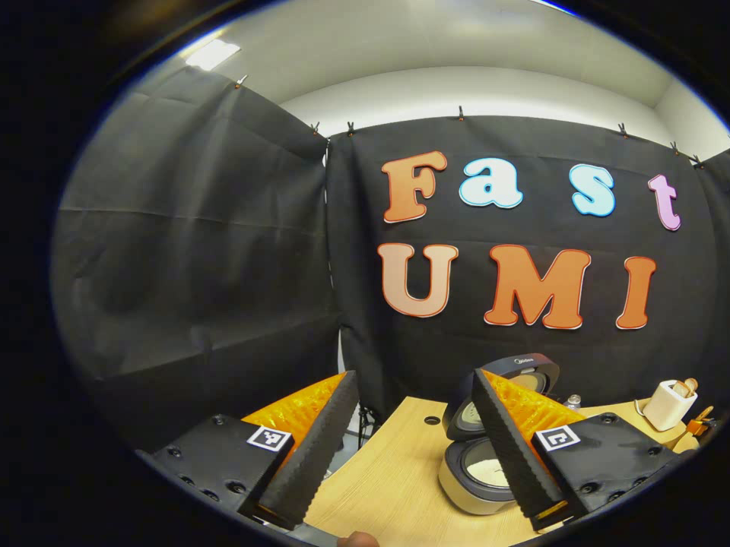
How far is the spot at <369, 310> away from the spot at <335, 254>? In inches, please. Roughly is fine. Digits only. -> 13
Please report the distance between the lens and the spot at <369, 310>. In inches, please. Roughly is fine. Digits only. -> 42
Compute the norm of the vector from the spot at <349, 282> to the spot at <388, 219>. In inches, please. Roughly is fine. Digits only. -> 14
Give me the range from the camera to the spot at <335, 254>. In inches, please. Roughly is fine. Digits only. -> 42
